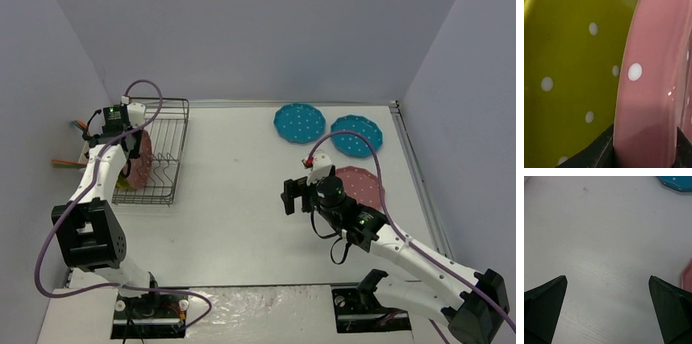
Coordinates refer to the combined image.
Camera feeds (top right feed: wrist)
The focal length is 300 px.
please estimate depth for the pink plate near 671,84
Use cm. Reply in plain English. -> The picture puts the pink plate near 671,84 at a depth of 9.7 cm.
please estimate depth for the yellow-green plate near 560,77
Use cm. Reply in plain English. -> The picture puts the yellow-green plate near 560,77 at a depth of 15.9 cm.
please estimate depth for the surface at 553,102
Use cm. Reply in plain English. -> The picture puts the surface at 553,102 at a depth of 15.7 cm.
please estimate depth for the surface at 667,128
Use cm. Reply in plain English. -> The picture puts the surface at 667,128 at a depth of 9.6 cm.
